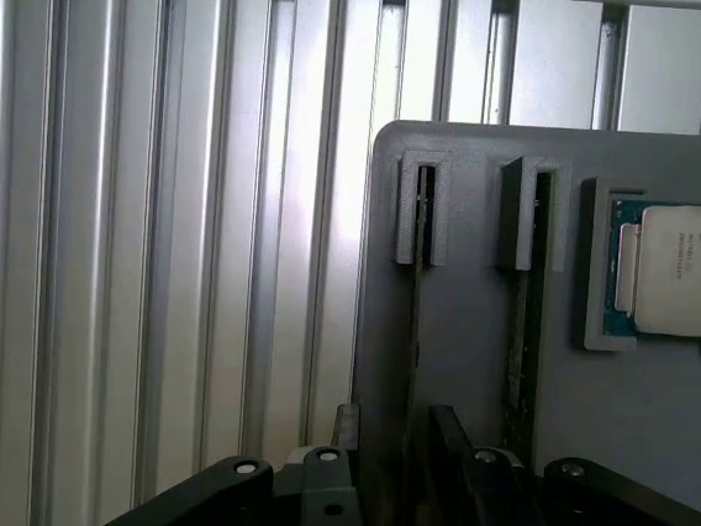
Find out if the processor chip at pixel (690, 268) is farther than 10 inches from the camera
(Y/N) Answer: N
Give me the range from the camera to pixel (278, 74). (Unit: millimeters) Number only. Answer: 179
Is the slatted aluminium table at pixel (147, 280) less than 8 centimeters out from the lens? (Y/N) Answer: N
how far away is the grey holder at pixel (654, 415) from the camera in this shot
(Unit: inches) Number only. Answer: 6.7
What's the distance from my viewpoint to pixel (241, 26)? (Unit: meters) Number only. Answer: 0.178
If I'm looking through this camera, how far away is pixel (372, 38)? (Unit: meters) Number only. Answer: 0.176
